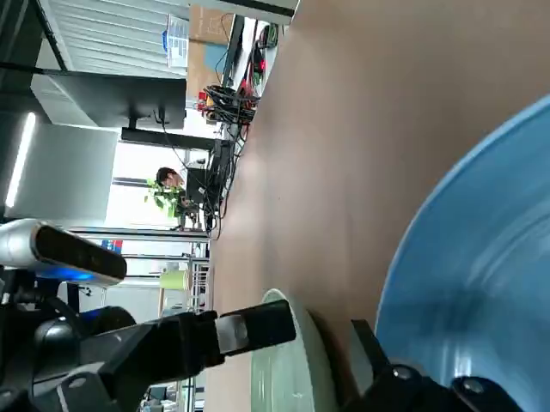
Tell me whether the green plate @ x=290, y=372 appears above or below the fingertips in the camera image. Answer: below
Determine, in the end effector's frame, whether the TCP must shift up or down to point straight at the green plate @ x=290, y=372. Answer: down
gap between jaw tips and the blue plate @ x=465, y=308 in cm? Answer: 8.8
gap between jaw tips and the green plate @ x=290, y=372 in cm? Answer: 19.8
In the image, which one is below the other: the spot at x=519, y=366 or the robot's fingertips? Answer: the spot at x=519, y=366
